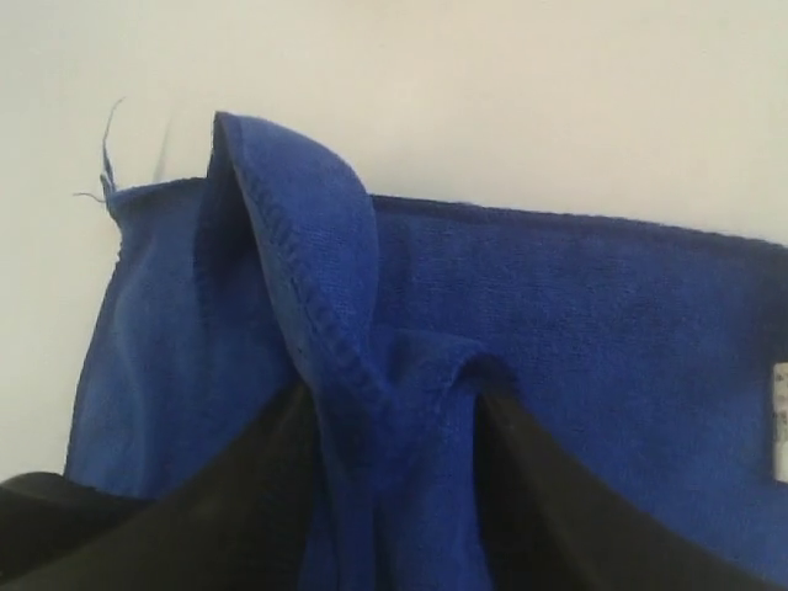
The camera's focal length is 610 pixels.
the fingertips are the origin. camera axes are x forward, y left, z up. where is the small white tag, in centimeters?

(2.1, -9.0, 0.9)

